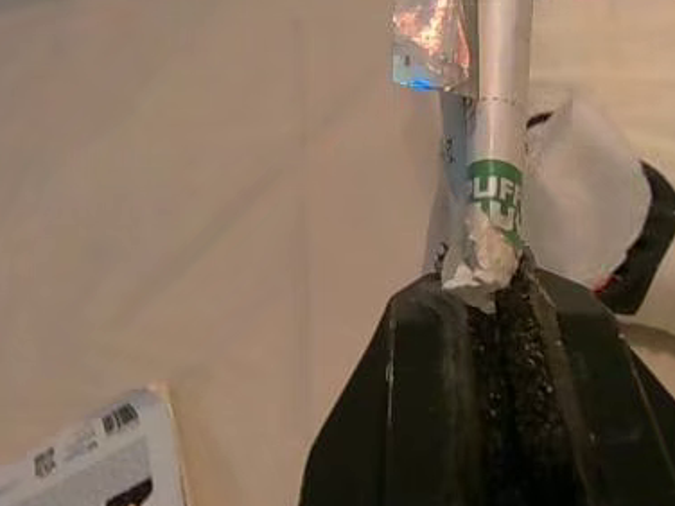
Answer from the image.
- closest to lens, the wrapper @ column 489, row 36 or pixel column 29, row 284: the wrapper @ column 489, row 36
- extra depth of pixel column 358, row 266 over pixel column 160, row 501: 8 centimetres
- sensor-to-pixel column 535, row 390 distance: 7 centimetres
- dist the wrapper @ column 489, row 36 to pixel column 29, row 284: 56 centimetres
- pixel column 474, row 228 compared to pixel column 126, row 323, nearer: pixel column 474, row 228
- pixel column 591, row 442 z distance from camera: 6 centimetres
